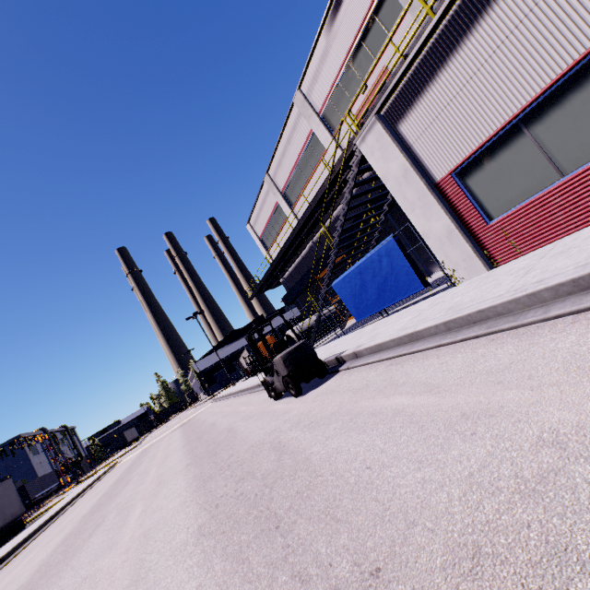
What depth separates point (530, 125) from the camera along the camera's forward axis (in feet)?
18.7

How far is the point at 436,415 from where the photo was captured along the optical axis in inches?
112

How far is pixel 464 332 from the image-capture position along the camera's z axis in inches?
174

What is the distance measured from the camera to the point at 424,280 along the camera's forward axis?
9055 mm

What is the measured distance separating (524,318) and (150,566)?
532 centimetres

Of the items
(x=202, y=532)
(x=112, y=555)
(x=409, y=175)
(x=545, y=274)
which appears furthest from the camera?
(x=409, y=175)

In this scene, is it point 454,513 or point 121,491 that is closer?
point 454,513

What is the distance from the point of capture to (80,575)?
4.61 meters

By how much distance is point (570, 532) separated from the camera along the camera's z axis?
129 cm

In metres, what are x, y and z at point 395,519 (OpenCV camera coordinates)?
(0.66, 1.48, 1.94)

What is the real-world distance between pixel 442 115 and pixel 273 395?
860 cm

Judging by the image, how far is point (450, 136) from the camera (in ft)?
22.2

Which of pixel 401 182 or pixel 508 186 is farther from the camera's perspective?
pixel 401 182

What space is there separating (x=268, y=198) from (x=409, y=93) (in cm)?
2257

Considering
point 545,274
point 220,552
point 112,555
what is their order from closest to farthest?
point 220,552, point 545,274, point 112,555

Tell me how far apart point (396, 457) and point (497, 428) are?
0.85 m

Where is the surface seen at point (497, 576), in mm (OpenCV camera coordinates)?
(892, 1241, 1300)

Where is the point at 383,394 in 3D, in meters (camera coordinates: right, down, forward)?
(1.27, 1.42, 4.21)

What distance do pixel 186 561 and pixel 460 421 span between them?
308 cm

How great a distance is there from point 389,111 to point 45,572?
1299cm

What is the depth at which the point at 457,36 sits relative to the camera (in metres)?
5.90

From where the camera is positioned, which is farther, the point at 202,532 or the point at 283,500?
the point at 202,532

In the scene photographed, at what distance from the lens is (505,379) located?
2.72 metres
